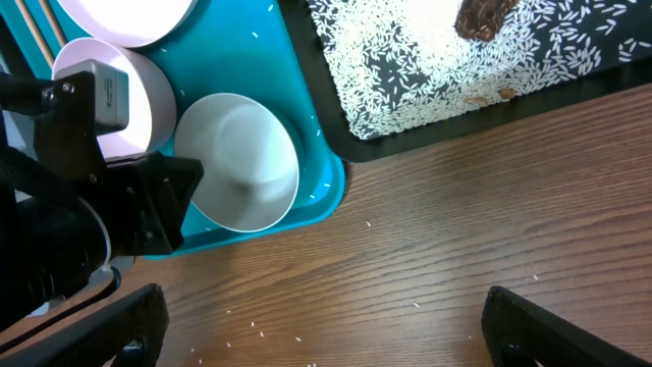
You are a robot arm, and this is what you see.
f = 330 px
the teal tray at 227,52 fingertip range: 26.5 centimetres
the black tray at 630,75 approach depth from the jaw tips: 14.8 centimetres
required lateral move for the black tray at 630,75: right
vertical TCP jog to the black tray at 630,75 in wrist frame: 4.6 centimetres up
